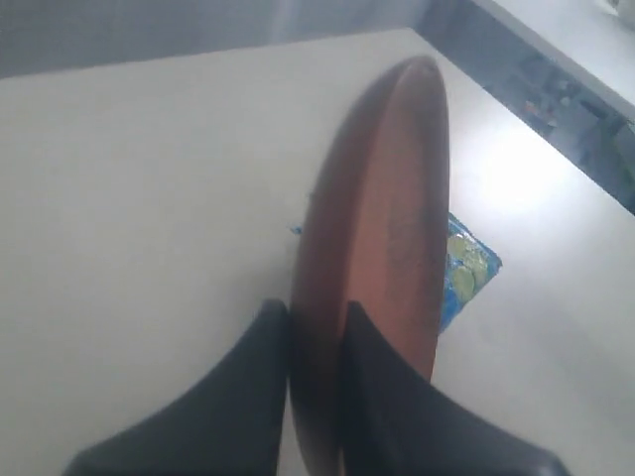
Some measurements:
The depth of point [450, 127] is 621 mm.
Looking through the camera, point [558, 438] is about 361 mm away.
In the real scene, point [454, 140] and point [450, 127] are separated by 27 mm, point to point.
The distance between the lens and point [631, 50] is 1229 mm.
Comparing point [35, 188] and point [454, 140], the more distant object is point [454, 140].
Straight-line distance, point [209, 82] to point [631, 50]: 1193 mm.
